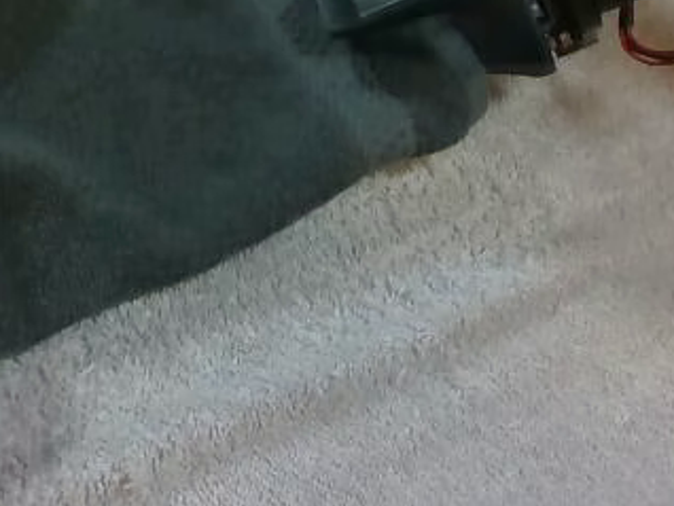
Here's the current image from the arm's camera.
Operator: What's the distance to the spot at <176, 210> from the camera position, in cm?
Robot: 38.5 centimeters
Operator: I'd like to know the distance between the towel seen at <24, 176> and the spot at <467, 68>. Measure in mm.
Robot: 171 millimeters
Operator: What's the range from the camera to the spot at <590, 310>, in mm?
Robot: 471 millimeters
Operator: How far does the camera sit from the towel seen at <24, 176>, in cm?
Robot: 36.3 centimeters
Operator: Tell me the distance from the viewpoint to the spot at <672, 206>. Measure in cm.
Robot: 52.2 centimeters
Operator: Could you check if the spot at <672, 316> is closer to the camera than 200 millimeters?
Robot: no
